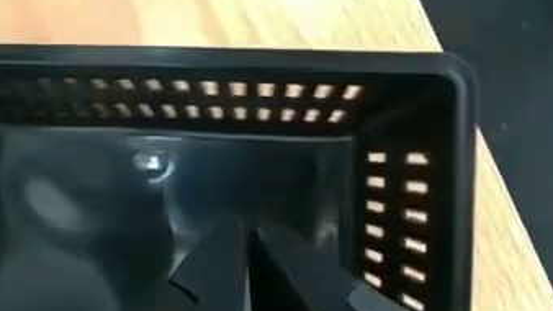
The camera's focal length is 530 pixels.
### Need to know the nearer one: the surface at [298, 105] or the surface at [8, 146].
the surface at [298, 105]

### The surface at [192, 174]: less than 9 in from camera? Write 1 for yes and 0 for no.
1

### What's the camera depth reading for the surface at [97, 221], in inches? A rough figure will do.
7 in

